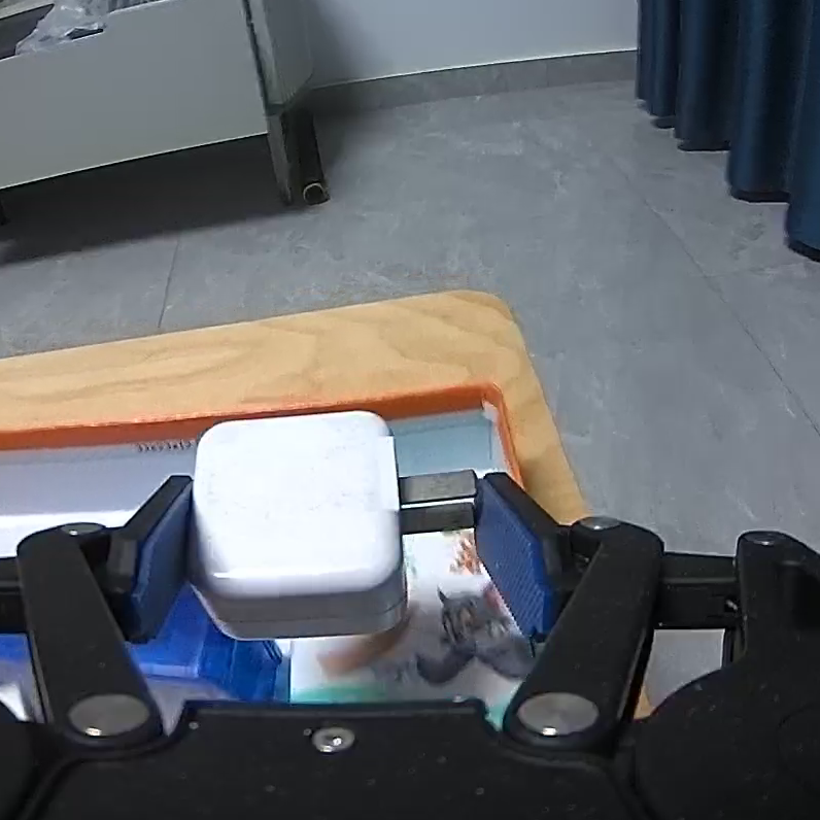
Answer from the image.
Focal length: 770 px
Query: Set the gripper width for the white charger @ (297, 541): how wide is it (meters)? Round it.
Result: ~0.03 m
